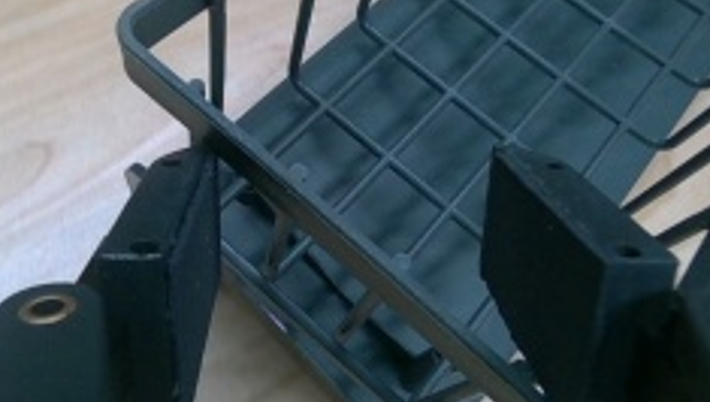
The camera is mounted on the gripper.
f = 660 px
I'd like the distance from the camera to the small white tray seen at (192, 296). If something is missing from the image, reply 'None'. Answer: None
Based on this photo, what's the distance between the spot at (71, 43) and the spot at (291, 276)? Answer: 4.6 inches
